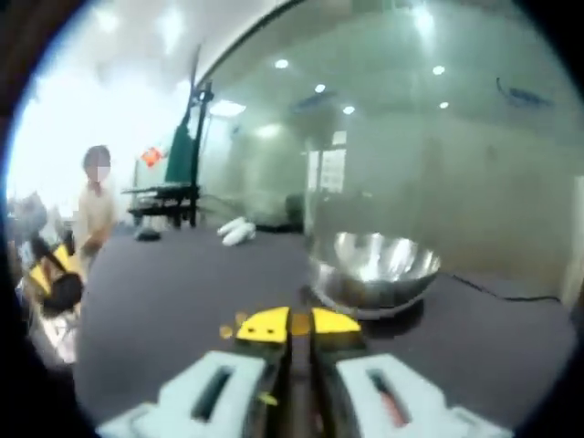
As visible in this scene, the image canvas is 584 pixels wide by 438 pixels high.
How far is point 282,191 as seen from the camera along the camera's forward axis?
2.829 feet

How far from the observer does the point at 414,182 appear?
47.7 cm

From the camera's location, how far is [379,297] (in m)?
0.172

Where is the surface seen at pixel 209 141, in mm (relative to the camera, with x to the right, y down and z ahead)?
(-835, -720, 1488)

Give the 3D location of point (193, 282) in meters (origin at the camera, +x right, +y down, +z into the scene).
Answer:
(-0.196, 0.111, 0.297)

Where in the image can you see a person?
(91, 214)

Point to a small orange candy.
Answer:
[299,321]

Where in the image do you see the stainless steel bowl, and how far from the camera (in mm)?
(374, 265), 301 mm

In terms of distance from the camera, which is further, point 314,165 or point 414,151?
point 314,165

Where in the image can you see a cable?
(520,298)

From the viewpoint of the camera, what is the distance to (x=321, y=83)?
2.094 feet

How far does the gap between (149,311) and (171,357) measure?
3.89 inches

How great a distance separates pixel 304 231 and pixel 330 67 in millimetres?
710

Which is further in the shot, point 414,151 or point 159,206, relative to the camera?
point 159,206

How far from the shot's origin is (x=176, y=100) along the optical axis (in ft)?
7.735

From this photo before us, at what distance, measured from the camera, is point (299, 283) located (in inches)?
13.49

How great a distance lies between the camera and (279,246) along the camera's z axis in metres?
0.559

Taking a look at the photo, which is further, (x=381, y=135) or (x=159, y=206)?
(x=159, y=206)

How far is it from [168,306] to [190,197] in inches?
30.17

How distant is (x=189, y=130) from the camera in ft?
2.399

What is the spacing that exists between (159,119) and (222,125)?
261.0 centimetres
